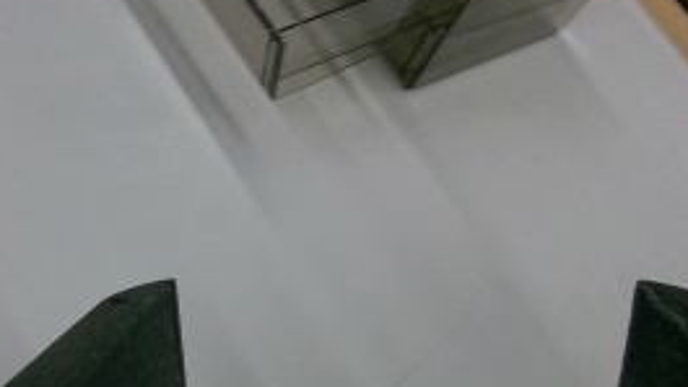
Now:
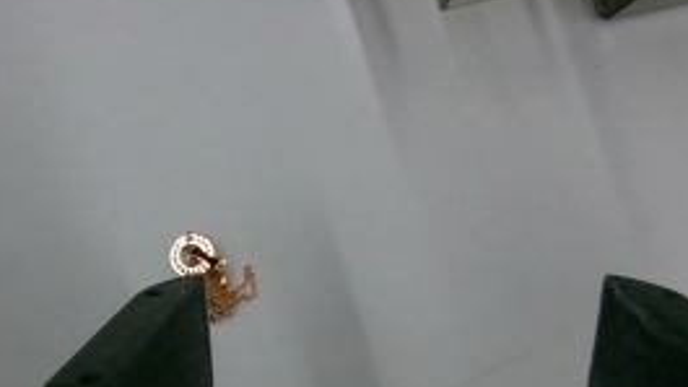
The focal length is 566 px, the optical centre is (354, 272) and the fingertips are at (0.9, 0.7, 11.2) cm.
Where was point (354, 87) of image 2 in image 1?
[216, 172]
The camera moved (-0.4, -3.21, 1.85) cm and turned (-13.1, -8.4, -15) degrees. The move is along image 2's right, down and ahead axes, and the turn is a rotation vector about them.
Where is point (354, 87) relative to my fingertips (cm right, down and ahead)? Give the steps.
In image 1: (216, 172)
Lens distortion: small
Without the rotation = (216, 172) rotated by (13.1, 8.4, 15) degrees = (343, 11)
Shift in y = 11 - 87 = -76 px
Pixels from centre = 11 - 272 = -261 px
Depth = (focal length · move down - pixels from centre · move ahead) / shift = (566 · (-3.21) - (-261) · 1.85) / (-76) = (-1816.86 - (-482.85)) / (-76) = -1334.01 / (-76) = 17.6 cm
Right of the camera = (x - centre x) · depth / focal length = (354 - 354) · 17.6 / 566 = 0.0 cm
Down from the camera = (y - centre y) · depth / focal length = (87 - 272) · 17.6 / 566 = -5.8 cm
Offset = (right, down, depth) - fingertips = (0.0, -5.8, 17.6) - (0.9, 0.7, 11.2) = (-0.9, -6.5, 6.4) cm
Between the fingers? no
